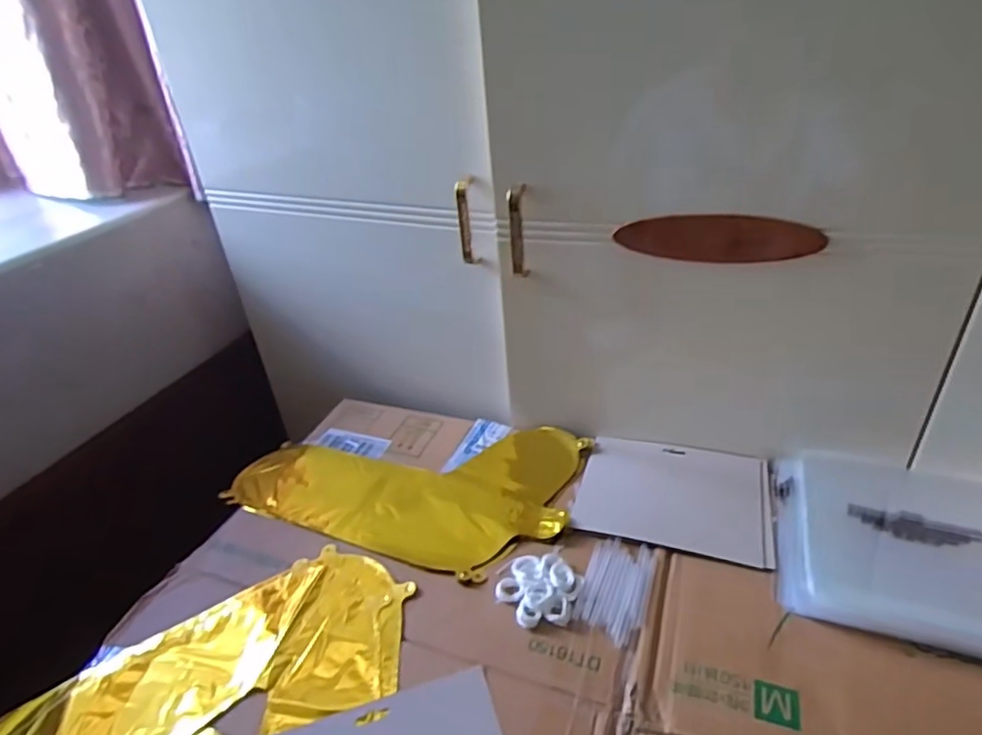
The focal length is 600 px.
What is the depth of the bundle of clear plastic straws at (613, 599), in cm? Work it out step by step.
Opposite edges: (647, 546), (615, 645)
True size ≈ 10.0 cm
Apparent size = √((647 − 615)² + (645 − 546)²) = 104 px
Depth = focal length × true size ÷ apparent size = 600 × 10.0 ÷ 104 = 57.7 cm
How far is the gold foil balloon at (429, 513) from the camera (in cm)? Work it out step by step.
Opposite edges: (222, 494), (578, 470)
True size ≈ 43.2 cm
Apparent size = √((578 − 222)² + (494 − 470)²) = 357 px
Depth = focal length × true size ÷ apparent size = 600 × 43.2 ÷ 357 = 72.6 cm
